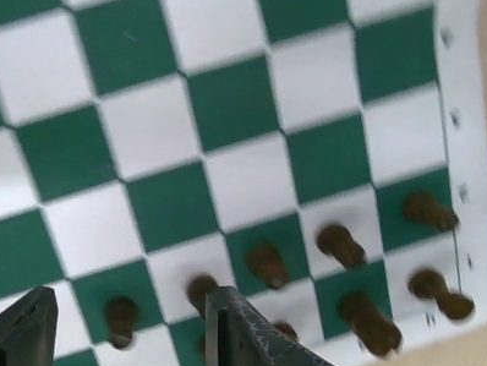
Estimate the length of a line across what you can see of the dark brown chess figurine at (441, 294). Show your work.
True size ≈ 3.2 cm
Endpoints: (412, 274), (470, 313)
Size in the image = √((470 - 412)² + (313 - 274)²) = 70 px
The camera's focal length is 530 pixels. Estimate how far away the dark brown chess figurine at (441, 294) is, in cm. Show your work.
Depth = focal length × true size / size in the image = 530 × 3.2 / 70 = 24.2 cm
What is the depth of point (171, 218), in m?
0.238
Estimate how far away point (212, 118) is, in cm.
22.7
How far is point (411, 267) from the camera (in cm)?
26.0
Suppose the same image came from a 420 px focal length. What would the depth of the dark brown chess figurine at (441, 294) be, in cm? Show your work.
Depth = focal length × true size / size in the image = 420 × 3.2 / 70 = 19.2 cm
